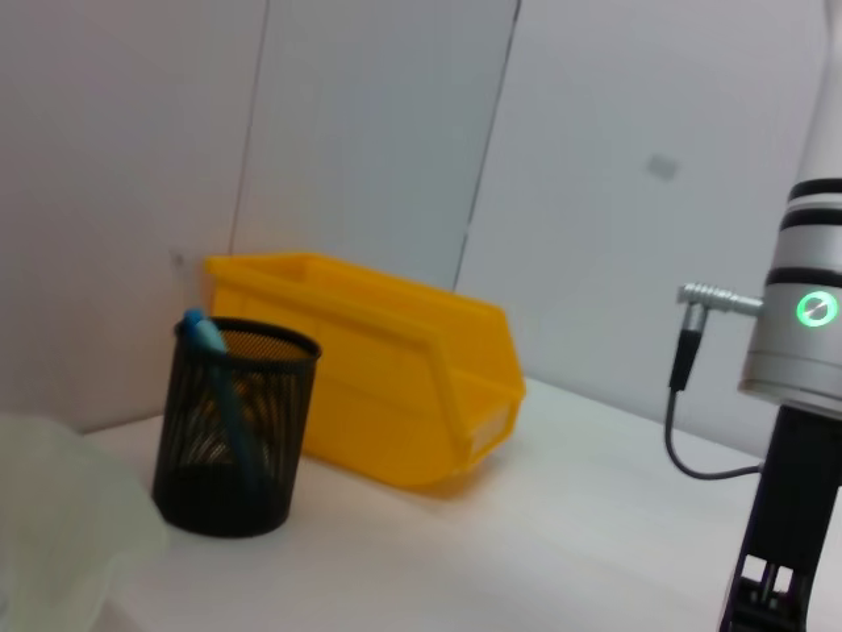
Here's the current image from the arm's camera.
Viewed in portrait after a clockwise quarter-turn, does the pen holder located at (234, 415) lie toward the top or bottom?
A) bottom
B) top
B
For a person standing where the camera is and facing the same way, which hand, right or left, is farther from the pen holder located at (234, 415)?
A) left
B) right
B
